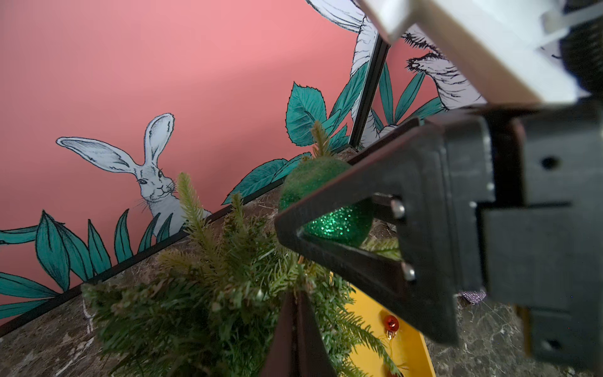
<question>The glittery green ball at x=336, y=226 is how far from the camera? I need it in cm. Answer in JSON.</question>
<answer>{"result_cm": 10}</answer>
<question>Please determine how far apart the spot at pixel x=518, y=62 and the glittery green ball at x=336, y=226 are. I need it in cm. Answer in JSON.</question>
<answer>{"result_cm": 8}</answer>
<question>So how far away from us is the spot at pixel x=518, y=62 in this picture? I need it in cm. Answer in JSON.</question>
<answer>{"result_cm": 6}</answer>
<question>Would you say the spot at pixel x=60, y=195 or the spot at pixel x=431, y=88 is farther from the camera? Answer in JSON.</question>
<answer>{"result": "spot at pixel x=431, y=88"}</answer>
<question>Find the real distance, not the image one, between the spot at pixel x=67, y=132 and the spot at pixel x=431, y=88. I need it in cm. Answer in JSON.</question>
<answer>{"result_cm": 79}</answer>
<question>depth from camera for the spot at pixel x=147, y=262
I need it in cm. Answer in JSON.</question>
<answer>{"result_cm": 50}</answer>
